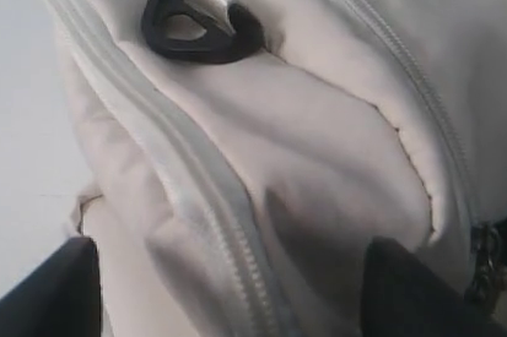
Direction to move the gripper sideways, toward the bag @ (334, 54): right.
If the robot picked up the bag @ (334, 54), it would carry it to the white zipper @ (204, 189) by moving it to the left in the frame.
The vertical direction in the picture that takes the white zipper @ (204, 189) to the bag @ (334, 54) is up.
